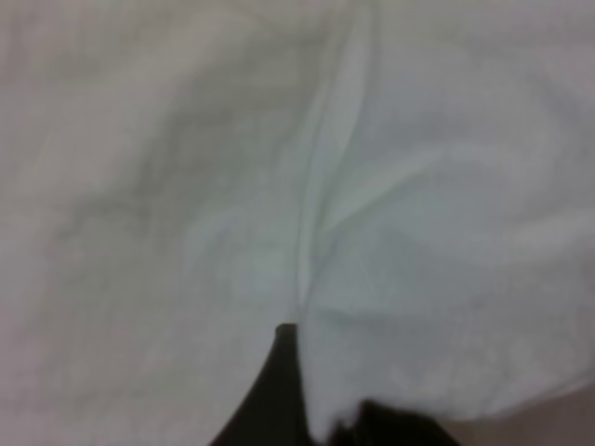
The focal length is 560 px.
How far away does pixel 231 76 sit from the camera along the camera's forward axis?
0.176 metres

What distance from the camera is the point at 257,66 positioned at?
17.6 cm

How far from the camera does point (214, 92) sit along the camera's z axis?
6.98 inches

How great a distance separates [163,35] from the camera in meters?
0.181

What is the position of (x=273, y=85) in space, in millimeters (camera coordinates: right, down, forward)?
(-7, -45, 176)

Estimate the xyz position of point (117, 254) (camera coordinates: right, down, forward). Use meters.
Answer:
(-0.061, 0.009, 0.194)

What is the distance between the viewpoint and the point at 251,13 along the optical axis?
0.175m

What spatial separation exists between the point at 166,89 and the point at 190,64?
11 mm

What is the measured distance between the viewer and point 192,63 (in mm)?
177

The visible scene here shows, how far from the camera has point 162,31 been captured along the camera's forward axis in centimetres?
18.1

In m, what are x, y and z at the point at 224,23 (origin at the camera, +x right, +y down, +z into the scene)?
(-0.022, -0.063, 0.176)

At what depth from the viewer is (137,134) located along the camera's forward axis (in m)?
0.181

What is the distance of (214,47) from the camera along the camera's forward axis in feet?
0.577
